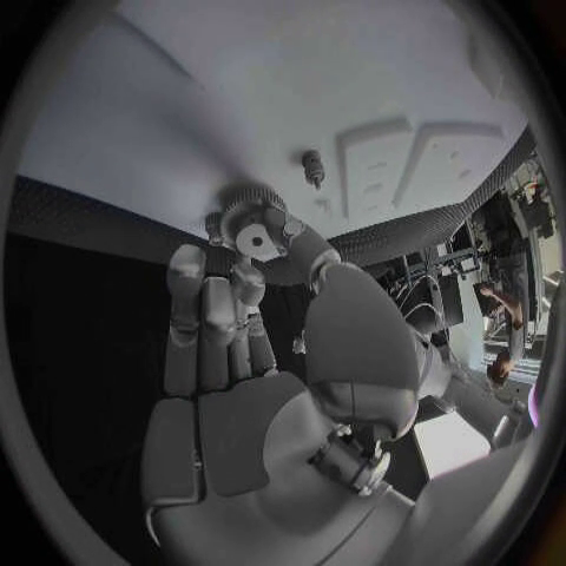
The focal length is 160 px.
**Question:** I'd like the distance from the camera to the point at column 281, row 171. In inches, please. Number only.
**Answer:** 4.3

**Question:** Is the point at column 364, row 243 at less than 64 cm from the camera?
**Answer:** Yes.

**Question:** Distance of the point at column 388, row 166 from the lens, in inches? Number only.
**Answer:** 3.9

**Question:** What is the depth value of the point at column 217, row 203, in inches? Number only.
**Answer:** 5.0

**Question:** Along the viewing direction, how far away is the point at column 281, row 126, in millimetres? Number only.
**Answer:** 75

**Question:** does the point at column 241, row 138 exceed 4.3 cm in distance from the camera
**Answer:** Yes.

